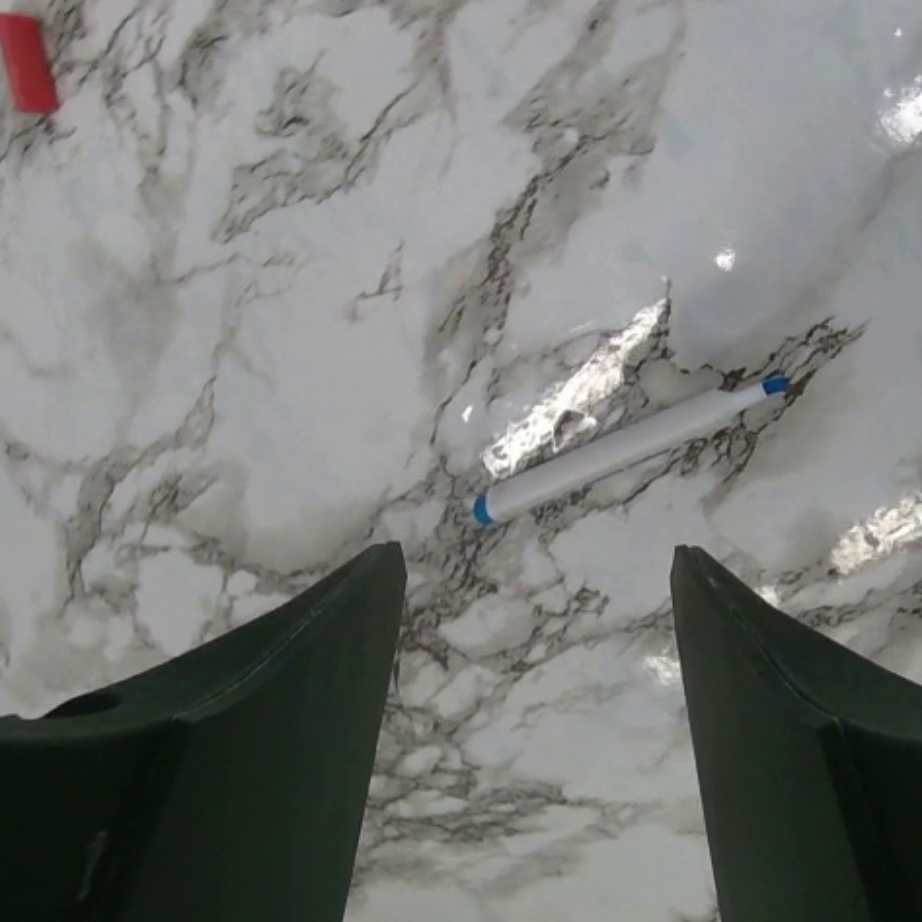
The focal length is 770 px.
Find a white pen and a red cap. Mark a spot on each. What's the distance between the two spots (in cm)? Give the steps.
White pen: pixel (700, 416), depth ~ 23.9 cm
Red cap: pixel (20, 34), depth ~ 26.2 cm
Offset in the image plane ~ 26.7 cm
Depth offset = 26.2 - 23.9 = 2.3 cm
Straight-line distance = sqrt(offset in the image plane**2 + depth offset**2) = sqrt(26.7**2 + 2.3**2) = 26.8 cm
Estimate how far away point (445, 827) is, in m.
0.325
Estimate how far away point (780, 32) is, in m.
0.206
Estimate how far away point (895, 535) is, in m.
0.237
